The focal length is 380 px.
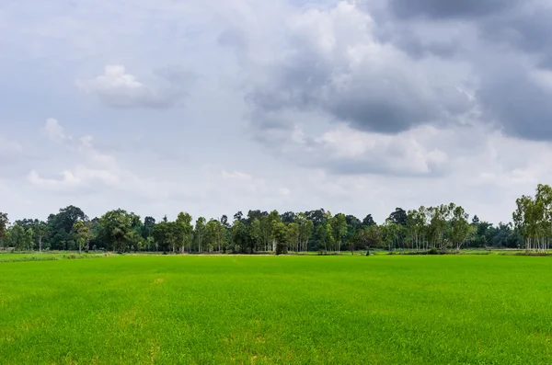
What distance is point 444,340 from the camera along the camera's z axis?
13227 millimetres

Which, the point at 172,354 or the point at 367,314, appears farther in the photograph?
the point at 367,314

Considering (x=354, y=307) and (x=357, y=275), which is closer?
(x=354, y=307)

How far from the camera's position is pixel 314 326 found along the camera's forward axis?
14.9m

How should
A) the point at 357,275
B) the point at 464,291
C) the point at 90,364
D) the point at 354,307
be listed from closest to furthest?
the point at 90,364 → the point at 354,307 → the point at 464,291 → the point at 357,275

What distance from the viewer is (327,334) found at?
46.2ft

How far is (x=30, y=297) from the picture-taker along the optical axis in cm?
2300

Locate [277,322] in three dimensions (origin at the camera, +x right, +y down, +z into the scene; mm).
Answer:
(58, 5829, 15688)

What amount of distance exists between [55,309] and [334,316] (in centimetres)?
1391

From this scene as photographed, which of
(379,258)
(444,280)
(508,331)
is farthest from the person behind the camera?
(379,258)

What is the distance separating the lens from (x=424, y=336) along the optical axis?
13773 millimetres

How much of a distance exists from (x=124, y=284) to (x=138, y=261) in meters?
40.0

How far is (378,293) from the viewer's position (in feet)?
75.3

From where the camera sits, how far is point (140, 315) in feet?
56.7

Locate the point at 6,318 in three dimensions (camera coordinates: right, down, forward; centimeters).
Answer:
(-1232, 624, 1723)

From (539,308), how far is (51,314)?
2343 cm

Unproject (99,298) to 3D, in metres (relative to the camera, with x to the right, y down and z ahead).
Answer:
(-10.40, 6.84, 22.22)

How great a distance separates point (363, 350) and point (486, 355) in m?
3.80

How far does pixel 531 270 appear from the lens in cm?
4006

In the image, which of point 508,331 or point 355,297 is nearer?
point 508,331

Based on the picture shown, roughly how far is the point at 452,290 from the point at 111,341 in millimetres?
20504

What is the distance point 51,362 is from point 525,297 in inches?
917

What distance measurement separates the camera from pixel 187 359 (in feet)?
38.5
